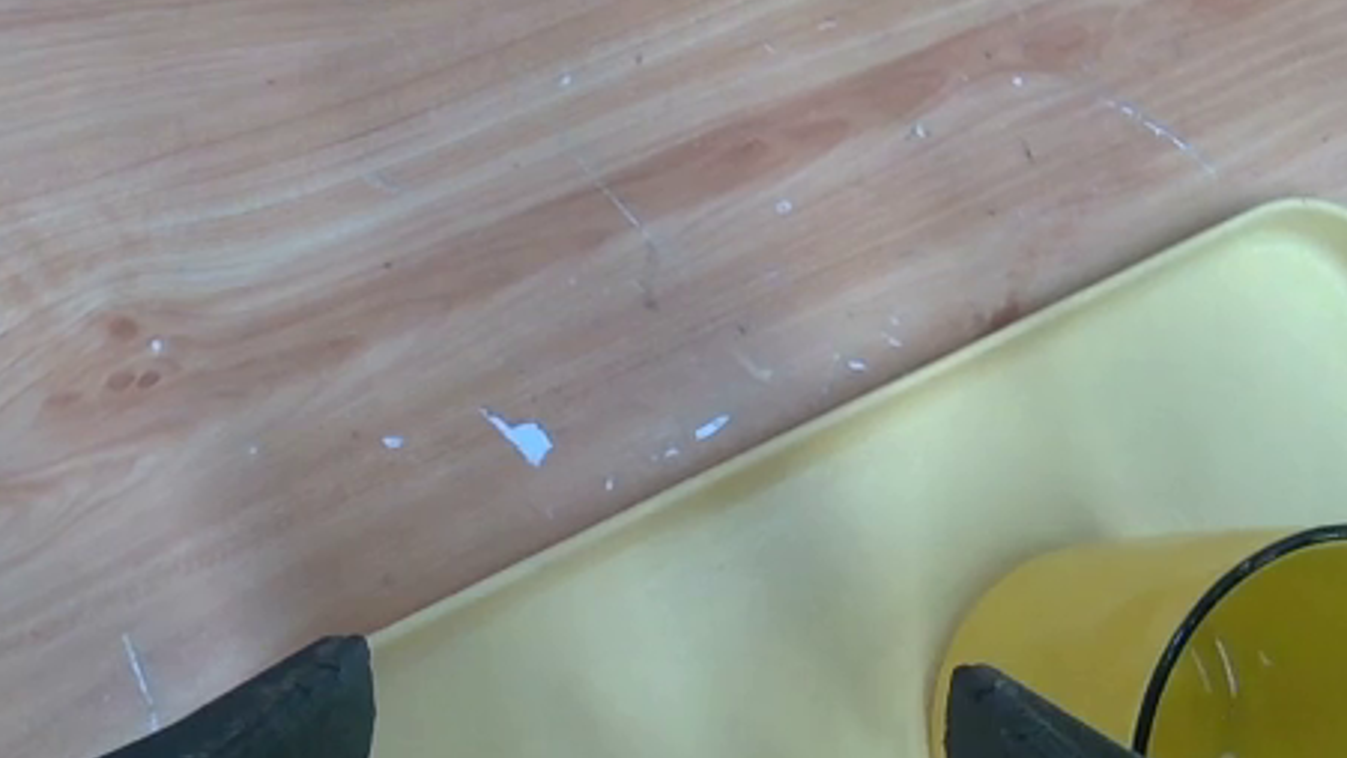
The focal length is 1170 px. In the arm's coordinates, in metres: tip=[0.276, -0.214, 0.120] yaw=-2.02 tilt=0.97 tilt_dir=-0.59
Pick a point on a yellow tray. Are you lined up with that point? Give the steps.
Yellow tray: pixel (664, 720)
Where the gripper would land if lowered vertically: (560, 656)
Error right in the image ~ 0.023 m
Error up in the image ~ -0.013 m
Image right, in the arm's axes = (cos(yaw), sin(yaw)) = (cos(-2.02), sin(-2.02)) = (-0.434, -0.901)
Image up, in the arm's axes = (-sin(yaw), cos(yaw)) = (0.901, -0.434)
Move = error right * image right + error up * image up = 0.023 * (-0.434, -0.901) + (-0.013) * (0.901, -0.434) = (-0.022, -0.015) m
Goal = tip + move = (0.276, -0.214) + (-0.022, -0.015) = (0.254, -0.229) m
Length of the move = sqrt((-0.022)**2 + (-0.015)**2) = 0.027 m
Lined up (within 0.02 m)? 0.027 >= 0.02, so no
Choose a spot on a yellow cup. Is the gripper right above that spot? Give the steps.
Yellow cup: pixel (1336, 675)
Where the gripper would land if lowered vertically: (560, 656)
Error right in the image ~ 0.160 m
Error up in the image ~ 0.000 m
Image right, in the arm's axes = (cos(yaw), sin(yaw)) = (cos(-2.02), sin(-2.02)) = (-0.434, -0.901)
Image up, in the arm's axes = (-sin(yaw), cos(yaw)) = (0.901, -0.434)
Move = error right * image right + error up * image up = 0.160 * (-0.434, -0.901) + 0.000 * (0.901, -0.434) = (-0.069, -0.144) m
Goal = tip + move = (0.276, -0.214) + (-0.069, -0.144) = (0.207, -0.358) m
Length of the move = sqrt((-0.069)**2 + (-0.144)**2) = 0.160 m
Lined up (within 0.02 m)? 0.160 >= 0.02, so no
